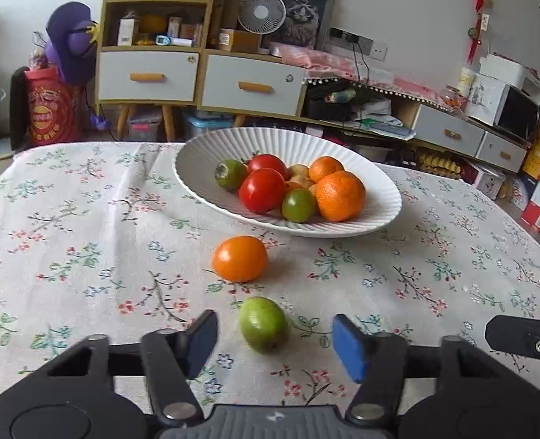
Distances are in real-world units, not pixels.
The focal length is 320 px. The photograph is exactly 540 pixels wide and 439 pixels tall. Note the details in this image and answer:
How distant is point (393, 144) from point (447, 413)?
147.0cm

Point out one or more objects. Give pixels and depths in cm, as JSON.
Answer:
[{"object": "white ribbed bowl", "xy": [374, 213], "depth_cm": 26.1}, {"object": "green fruit", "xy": [263, 323], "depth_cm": 16.9}, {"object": "orange tomato", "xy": [240, 258], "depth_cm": 20.7}]

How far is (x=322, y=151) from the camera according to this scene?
0.367m

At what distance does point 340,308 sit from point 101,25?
1194 millimetres

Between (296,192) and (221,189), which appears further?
(221,189)

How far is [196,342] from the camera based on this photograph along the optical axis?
10.1cm

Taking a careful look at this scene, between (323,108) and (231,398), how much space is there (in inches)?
47.02

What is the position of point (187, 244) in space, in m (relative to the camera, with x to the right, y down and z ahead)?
(-0.064, 0.019, 0.240)

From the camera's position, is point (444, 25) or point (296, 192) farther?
point (444, 25)

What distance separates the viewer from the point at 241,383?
0.503 ft

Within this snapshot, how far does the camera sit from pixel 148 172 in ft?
1.072

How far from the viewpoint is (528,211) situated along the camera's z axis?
1.472 m

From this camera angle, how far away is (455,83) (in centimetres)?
145.0

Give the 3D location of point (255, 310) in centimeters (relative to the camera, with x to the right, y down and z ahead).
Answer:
(-0.8, 5.1, 17.4)

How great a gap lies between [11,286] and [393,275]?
30.0 cm

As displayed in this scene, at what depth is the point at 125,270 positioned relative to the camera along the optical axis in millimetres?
205

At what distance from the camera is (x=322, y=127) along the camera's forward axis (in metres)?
1.272

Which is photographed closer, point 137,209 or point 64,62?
point 137,209
